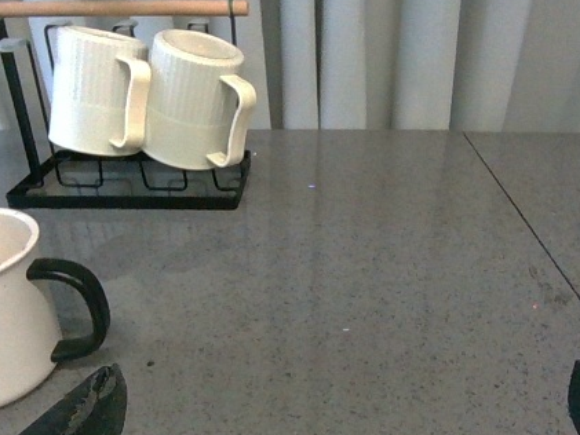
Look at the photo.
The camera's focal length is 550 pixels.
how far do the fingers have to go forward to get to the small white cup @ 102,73 Roughly 356 millimeters.
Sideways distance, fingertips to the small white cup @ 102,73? Approximately 150 millimeters left.
